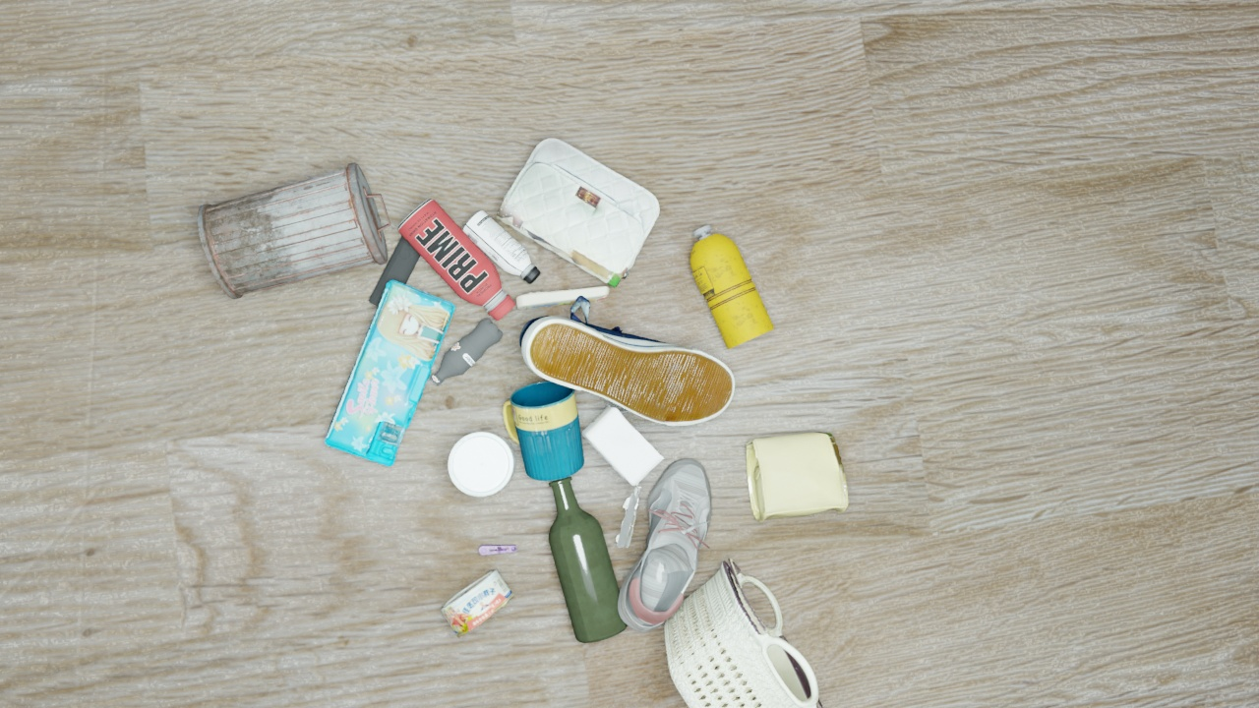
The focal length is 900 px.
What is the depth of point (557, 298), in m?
1.200
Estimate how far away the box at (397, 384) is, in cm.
116.6
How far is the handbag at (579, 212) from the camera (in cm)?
120.5
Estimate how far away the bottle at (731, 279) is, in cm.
121.8
